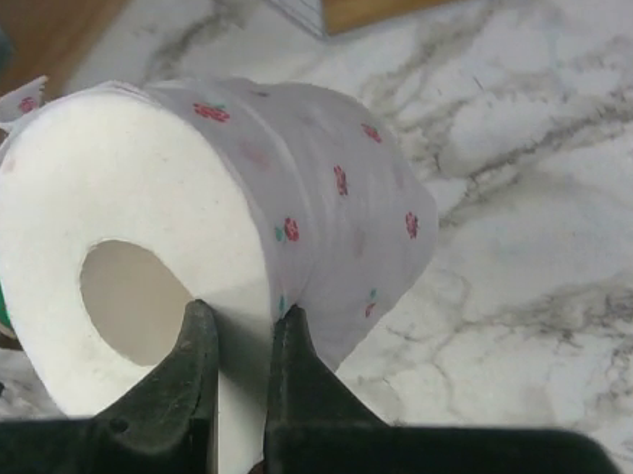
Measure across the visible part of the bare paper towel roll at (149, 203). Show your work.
Physical size ≈ 10.9 cm
Opposite edges: (41, 108), (336, 366)
Apparent size = sqrt((336 - 41)^2 + (366 - 108)^2) = 392 px
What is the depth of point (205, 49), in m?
0.49
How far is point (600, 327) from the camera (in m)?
0.36
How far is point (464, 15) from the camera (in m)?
0.39
